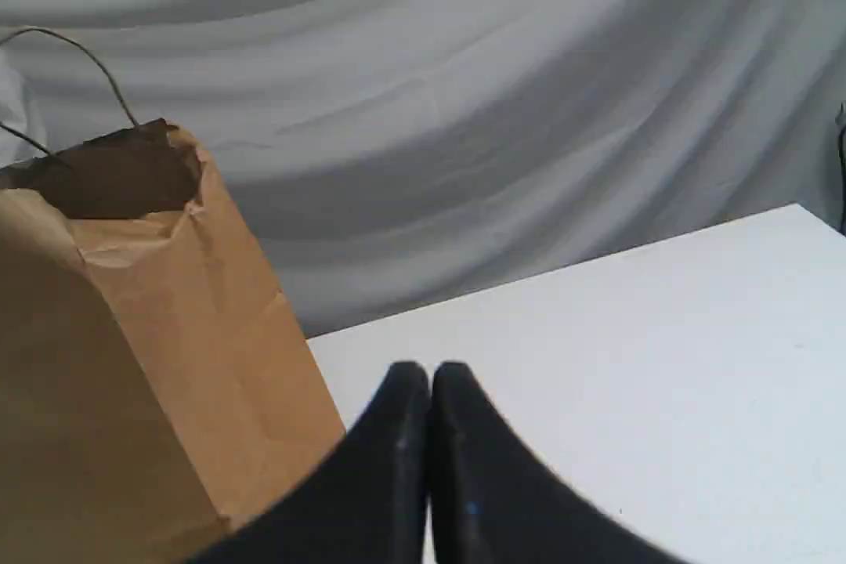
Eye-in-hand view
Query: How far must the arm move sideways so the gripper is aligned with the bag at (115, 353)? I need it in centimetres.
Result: 14.6 cm left
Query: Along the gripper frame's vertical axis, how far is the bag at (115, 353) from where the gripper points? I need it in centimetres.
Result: 9.4 cm down
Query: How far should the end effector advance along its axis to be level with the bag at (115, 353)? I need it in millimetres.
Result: 199 mm
